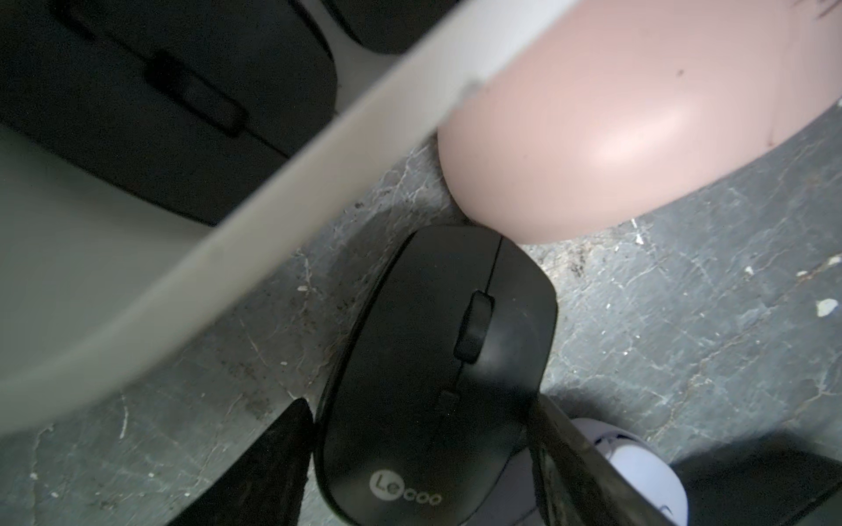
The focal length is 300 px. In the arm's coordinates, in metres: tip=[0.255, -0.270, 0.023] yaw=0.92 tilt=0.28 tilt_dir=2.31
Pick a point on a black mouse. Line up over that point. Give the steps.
Black mouse: at (437, 355)
Spot straight below the gripper: (420, 418)
Offset right in the image ≈ 0.005 m
Offset up in the image ≈ 0.026 m
Image right, in the arm's axes = (cos(yaw), sin(yaw)) = (cos(0.92), sin(0.92)) = (0.606, 0.796)
Image up, in the arm's axes = (-sin(yaw), cos(yaw)) = (-0.796, 0.606)
Move = offset right × image right + offset up × image up = 0.005 × (0.606, 0.796) + 0.026 × (-0.796, 0.606) = (-0.018, 0.020) m
Goal = tip + move = (0.255, -0.270) + (-0.018, 0.020) = (0.237, -0.250) m
Length of the move = √((-0.018)² + 0.020²) = 0.027 m
Lined up before the move (within 0.02 m)? 0.027 ≥ 0.02, so no
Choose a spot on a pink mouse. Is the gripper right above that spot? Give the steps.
Pink mouse: at (592, 136)
Spot straight below the gripper: (420, 418)
Offset right in the image ≈ 0.035 m
Offset up in the image ≈ 0.077 m
Image right, in the arm's axes = (cos(yaw), sin(yaw)) = (cos(0.92), sin(0.92)) = (0.606, 0.796)
Image up, in the arm's axes = (-sin(yaw), cos(yaw)) = (-0.796, 0.606)
Move = offset right × image right + offset up × image up = 0.035 × (0.606, 0.796) + 0.077 × (-0.796, 0.606) = (-0.040, 0.075) m
Goal = tip + move = (0.255, -0.270) + (-0.040, 0.075) = (0.215, -0.195) m
Length of the move = √((-0.040)² + 0.075²) = 0.085 m
Lined up (within 0.02 m)? 0.085 ≥ 0.02, so no
